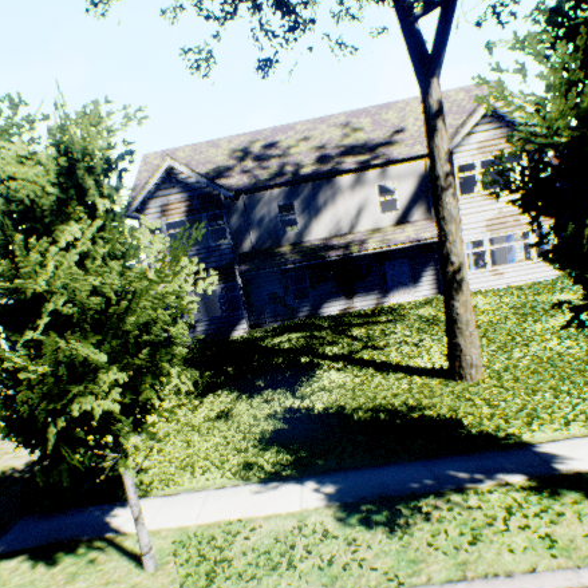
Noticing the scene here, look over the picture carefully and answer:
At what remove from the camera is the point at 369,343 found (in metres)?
15.3

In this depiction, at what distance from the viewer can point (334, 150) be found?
77.1ft

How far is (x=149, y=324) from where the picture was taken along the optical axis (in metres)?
5.62

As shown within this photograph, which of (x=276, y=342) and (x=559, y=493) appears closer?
(x=559, y=493)

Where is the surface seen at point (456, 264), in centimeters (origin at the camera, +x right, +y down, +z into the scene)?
(399, -68, 1090)

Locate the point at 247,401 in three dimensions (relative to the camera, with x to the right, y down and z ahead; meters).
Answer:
(-1.33, 3.04, 11.77)

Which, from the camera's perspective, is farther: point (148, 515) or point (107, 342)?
point (148, 515)

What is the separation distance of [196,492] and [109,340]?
4.21m

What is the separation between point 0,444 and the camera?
12065 millimetres

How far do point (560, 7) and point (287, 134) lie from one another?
2104 cm

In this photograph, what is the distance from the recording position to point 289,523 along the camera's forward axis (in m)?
6.17

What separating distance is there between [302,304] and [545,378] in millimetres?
13329

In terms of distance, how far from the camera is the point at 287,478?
766 centimetres

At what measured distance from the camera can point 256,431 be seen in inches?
394

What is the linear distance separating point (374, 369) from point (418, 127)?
16058 millimetres

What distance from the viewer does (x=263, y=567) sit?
521cm

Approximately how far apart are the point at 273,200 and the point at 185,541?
18.2m

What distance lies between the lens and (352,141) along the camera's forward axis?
23955 mm

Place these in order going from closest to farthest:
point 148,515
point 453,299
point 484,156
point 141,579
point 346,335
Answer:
1. point 141,579
2. point 148,515
3. point 453,299
4. point 346,335
5. point 484,156

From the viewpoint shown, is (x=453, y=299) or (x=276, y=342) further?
(x=276, y=342)

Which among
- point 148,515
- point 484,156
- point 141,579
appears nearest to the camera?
point 141,579

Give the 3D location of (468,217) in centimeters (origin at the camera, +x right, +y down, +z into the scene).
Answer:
(810, -346, 2088)

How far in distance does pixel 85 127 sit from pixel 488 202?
782 inches
